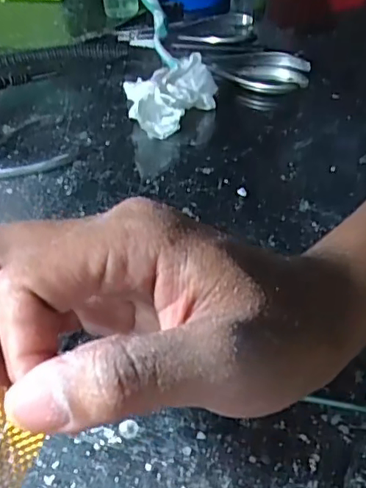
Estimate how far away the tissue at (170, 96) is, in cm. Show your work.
Edge pixels: (128, 117), (215, 81)
Real span ≈ 7.0 cm
Span in pixels = √((215 − 128)² + (117 − 81)²) = 94 px
Focal length ≈ 560 px
Distance = focal length × real span / span in pixels = 560 × 7.0 / 94 = 41.7 cm
